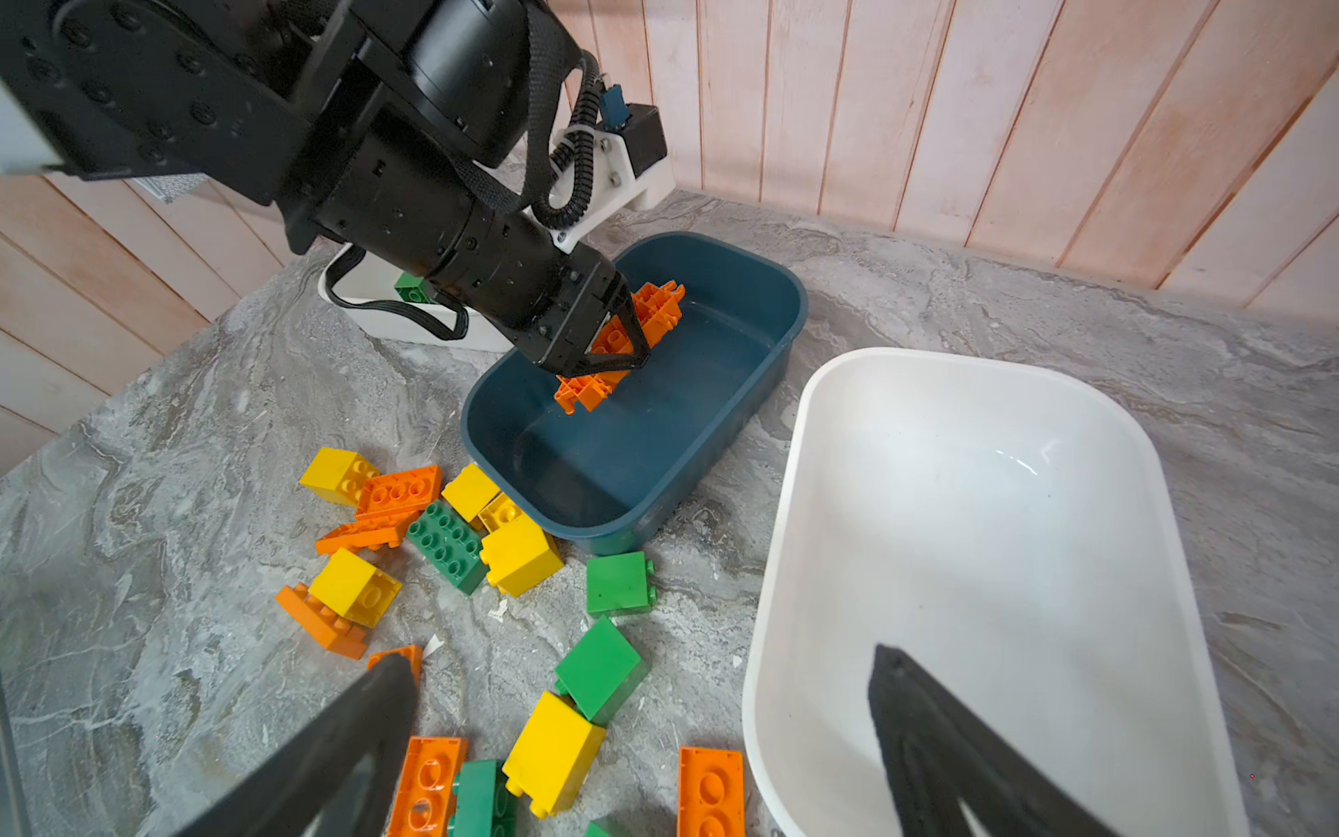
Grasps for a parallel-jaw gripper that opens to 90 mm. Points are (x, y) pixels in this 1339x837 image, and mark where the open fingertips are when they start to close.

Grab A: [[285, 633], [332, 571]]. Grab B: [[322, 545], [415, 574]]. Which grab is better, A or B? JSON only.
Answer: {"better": "A", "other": "blocked"}

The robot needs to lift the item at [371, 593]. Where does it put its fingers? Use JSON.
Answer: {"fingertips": [[322, 658], [381, 555]]}

